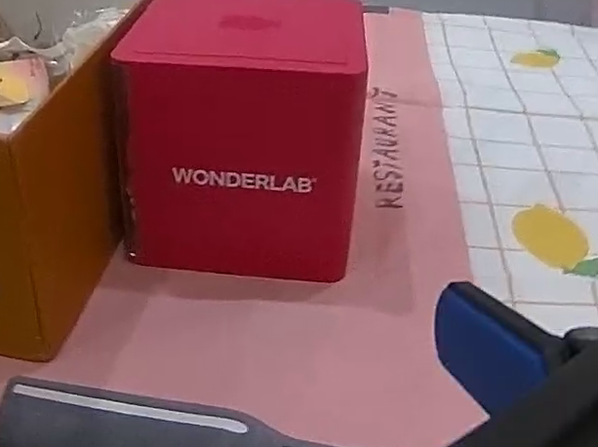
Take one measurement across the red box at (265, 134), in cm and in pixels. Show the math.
Physical size ≈ 10.3 cm
Opposite edges: (122, 123), (361, 142)
Size in the image = √((361 - 122)² + (142 - 123)²) = 240 px
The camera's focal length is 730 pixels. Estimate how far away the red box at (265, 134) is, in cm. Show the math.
Depth = focal length · physical size / size in the image = 730 · 10.3 / 240 = 31.3 cm
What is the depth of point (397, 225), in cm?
35.2
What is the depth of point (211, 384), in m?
0.260
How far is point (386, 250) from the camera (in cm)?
33.4
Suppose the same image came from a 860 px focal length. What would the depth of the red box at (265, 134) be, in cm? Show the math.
Depth = focal length · physical size / size in the image = 860 · 10.3 / 240 = 36.9 cm
